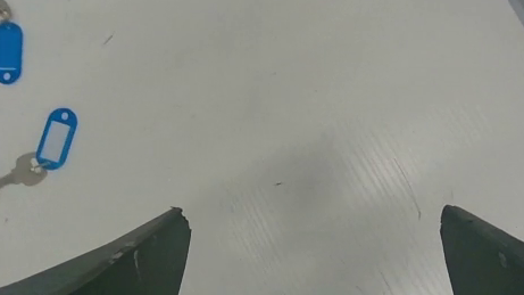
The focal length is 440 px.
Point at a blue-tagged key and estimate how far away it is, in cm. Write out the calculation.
Location: (60, 129)
Edges: (46, 169), (67, 108)
Span in the image = √((67 - 46)² + (169 - 108)²) = 65 px
Real span ≈ 4.9 cm
Depth = focal length × real span / span in the image = 440 × 4.9 / 65 = 33.2 cm
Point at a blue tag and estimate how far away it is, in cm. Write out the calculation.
Location: (7, 33)
Edges: (6, 83), (9, 22)
Span in the image = √((9 - 6)² + (83 - 22)²) = 61 px
Real span ≈ 4.8 cm
Depth = focal length × real span / span in the image = 440 × 4.8 / 61 = 34.6 cm
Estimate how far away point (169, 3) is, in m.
0.341
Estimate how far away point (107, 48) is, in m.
0.342
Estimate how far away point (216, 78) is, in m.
0.337
